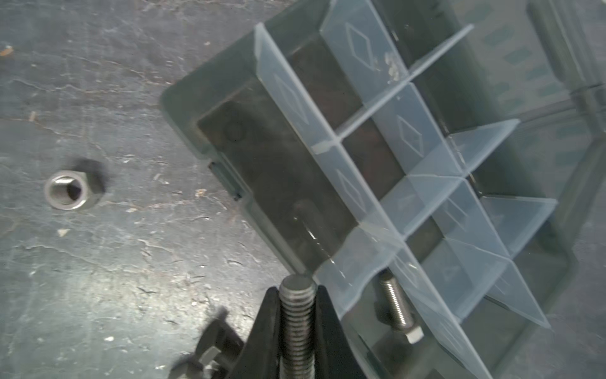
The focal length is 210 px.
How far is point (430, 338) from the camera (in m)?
0.21
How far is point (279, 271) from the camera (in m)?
0.18
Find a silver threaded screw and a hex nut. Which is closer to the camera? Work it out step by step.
Silver threaded screw: pixel (301, 315), depth ≈ 7.1 cm
Hex nut: pixel (72, 188), depth ≈ 14.1 cm
Depths: 7.1 < 14.1
Answer: silver threaded screw
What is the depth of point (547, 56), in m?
0.24
